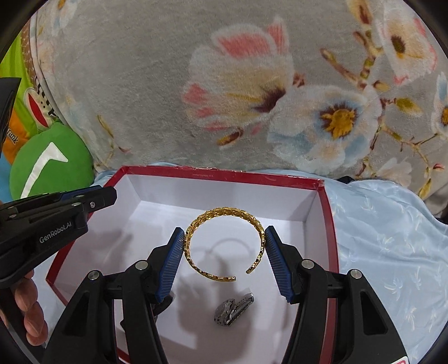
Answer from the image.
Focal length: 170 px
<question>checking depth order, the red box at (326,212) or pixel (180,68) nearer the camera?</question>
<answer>the red box at (326,212)</answer>
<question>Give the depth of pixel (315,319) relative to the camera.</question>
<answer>40 millimeters</answer>
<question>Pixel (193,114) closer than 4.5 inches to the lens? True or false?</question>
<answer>false</answer>
